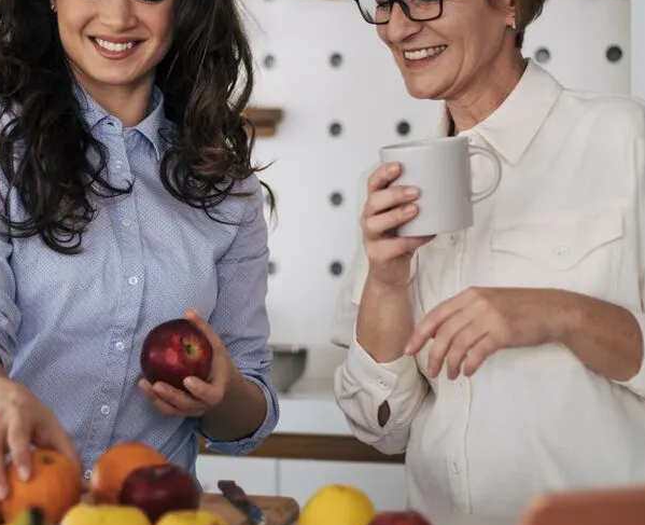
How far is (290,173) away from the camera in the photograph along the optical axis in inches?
124

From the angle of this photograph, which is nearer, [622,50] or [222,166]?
[222,166]

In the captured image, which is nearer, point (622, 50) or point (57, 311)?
point (57, 311)

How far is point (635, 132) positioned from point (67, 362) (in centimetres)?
75

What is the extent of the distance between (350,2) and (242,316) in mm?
1435

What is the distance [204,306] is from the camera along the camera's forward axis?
1735 millimetres

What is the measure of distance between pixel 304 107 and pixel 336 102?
0.08 meters

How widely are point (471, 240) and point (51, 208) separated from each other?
54 centimetres

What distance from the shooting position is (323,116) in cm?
312

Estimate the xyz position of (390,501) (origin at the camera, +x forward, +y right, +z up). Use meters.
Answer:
(2.63, 0.13, -0.45)

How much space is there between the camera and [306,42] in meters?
3.12

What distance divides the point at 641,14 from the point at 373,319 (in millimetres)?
1034

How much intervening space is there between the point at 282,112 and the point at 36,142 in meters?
1.49

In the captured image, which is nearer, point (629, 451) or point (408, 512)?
point (408, 512)

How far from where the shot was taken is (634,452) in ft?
5.57

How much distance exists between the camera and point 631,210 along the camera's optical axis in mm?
1704

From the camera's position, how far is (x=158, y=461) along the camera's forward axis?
1.33 m

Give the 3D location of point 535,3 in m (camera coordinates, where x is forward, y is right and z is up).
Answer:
(1.81, 0.28, 0.34)

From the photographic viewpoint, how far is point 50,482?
1.26m

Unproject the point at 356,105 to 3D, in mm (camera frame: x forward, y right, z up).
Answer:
(3088, 76, 349)

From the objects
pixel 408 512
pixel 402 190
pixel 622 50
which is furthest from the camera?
pixel 622 50

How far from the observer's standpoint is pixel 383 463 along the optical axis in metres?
2.62

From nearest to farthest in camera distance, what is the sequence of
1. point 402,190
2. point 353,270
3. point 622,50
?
point 402,190 < point 353,270 < point 622,50
